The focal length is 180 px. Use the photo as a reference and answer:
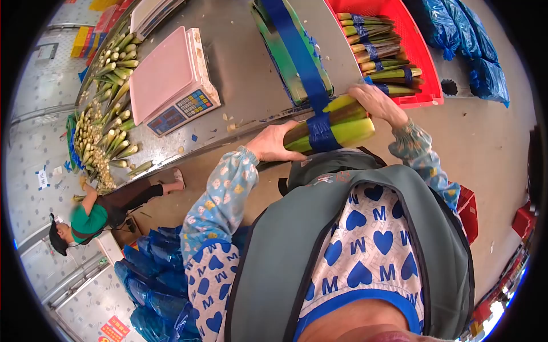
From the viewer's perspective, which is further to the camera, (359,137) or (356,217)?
(359,137)

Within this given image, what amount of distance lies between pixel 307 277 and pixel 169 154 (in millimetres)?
687

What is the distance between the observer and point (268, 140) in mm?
358

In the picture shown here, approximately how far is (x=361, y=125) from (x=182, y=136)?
0.595 m

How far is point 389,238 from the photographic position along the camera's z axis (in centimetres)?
14.9

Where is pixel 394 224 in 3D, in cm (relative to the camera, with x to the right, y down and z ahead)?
(13.5, 6.2, 15.4)

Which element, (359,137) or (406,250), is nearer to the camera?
(406,250)

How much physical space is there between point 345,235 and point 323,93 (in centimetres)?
28.5

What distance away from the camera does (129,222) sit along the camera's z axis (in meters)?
2.033

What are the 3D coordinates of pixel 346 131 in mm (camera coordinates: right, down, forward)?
(132, -70, 295)

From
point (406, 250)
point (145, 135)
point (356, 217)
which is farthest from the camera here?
point (145, 135)

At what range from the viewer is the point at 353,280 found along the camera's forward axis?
128mm

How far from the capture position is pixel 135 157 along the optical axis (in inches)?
26.83

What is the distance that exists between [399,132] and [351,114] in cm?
10.2

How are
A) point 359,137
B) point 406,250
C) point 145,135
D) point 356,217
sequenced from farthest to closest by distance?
point 145,135 → point 359,137 → point 356,217 → point 406,250

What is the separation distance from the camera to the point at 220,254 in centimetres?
25.2

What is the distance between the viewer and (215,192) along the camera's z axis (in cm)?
32.0

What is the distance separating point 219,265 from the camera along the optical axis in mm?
233

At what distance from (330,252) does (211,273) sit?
0.574 ft

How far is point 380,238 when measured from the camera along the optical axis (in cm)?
15.0

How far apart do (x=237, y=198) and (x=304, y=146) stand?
173mm

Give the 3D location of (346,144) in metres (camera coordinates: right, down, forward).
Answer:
(0.144, -0.050, 0.323)
